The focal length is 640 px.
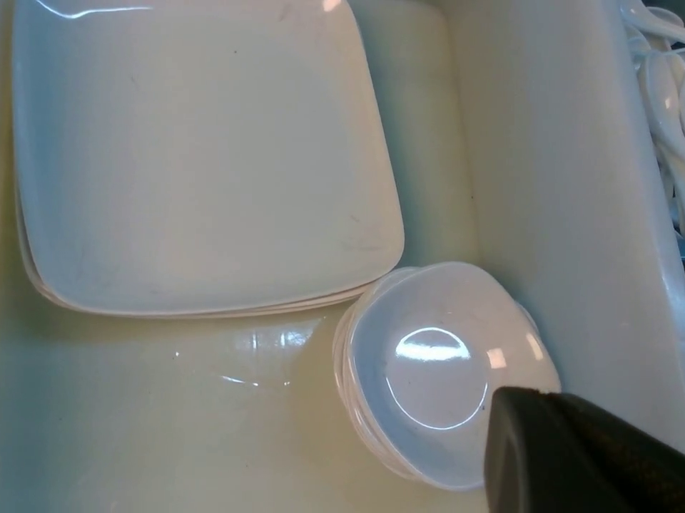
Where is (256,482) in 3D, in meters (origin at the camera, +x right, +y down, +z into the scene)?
(-0.052, 0.137, 0.386)

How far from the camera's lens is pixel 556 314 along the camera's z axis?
0.43 metres

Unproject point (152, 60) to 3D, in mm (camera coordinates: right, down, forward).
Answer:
(-128, -133, 431)

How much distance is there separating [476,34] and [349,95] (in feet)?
0.41

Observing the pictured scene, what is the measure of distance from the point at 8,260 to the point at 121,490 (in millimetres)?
151

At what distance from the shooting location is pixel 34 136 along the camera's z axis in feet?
1.25

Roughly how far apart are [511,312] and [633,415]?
0.09 m

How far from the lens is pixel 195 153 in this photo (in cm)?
42.6

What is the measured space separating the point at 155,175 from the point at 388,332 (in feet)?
0.59

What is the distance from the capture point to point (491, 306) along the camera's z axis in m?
0.42

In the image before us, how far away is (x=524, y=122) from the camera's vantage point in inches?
18.13

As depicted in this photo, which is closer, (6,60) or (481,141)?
(6,60)

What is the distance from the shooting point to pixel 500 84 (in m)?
0.49

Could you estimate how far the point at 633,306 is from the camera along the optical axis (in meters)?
0.37

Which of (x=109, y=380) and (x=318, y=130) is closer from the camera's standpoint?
(x=109, y=380)

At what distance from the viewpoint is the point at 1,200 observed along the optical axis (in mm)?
381

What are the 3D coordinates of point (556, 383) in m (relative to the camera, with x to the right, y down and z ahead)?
(0.132, 0.079, 0.409)

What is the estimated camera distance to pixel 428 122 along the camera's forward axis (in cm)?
51.5

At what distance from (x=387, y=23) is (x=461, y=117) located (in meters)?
0.10

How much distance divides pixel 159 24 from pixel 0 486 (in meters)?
0.31
